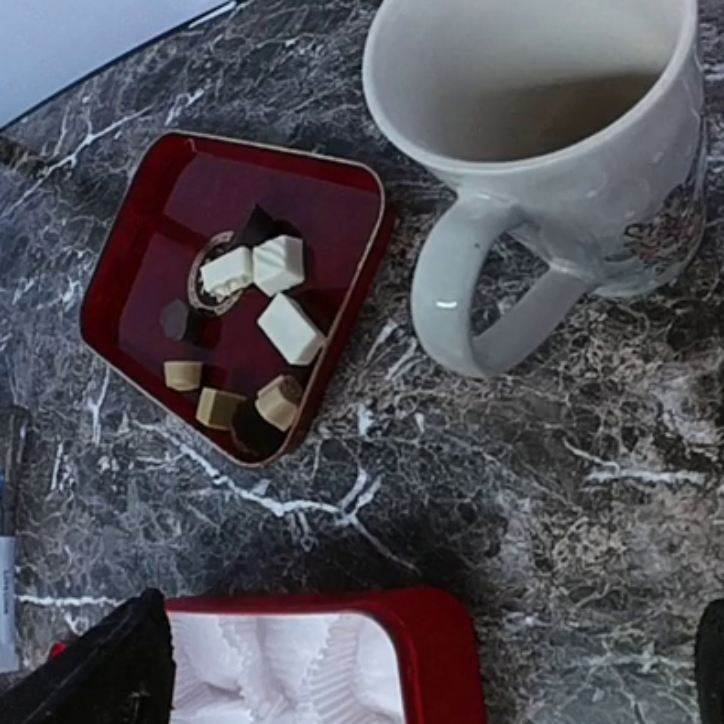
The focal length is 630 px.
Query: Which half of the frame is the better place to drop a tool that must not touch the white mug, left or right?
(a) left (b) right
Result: (a)
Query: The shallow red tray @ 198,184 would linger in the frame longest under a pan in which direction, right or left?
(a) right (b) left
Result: (b)
